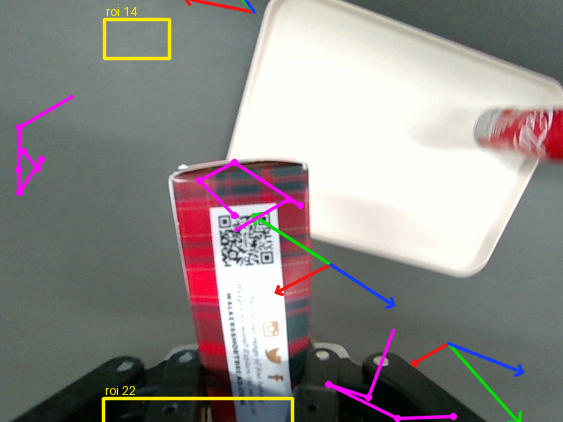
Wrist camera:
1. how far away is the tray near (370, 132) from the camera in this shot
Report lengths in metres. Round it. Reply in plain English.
I'd say 0.42m.
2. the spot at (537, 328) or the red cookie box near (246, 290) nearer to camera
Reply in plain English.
Should be the red cookie box near (246, 290).
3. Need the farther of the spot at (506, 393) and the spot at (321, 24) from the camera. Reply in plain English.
The spot at (506, 393) is further.
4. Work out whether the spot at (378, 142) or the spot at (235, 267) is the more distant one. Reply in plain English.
Farther: the spot at (378, 142)
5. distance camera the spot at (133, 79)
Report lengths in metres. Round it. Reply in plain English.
The depth is 0.39m.
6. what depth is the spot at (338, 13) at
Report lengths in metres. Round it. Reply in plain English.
That's 0.38m.
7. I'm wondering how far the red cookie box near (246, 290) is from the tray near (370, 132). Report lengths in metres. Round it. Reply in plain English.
Looks like 0.35m.
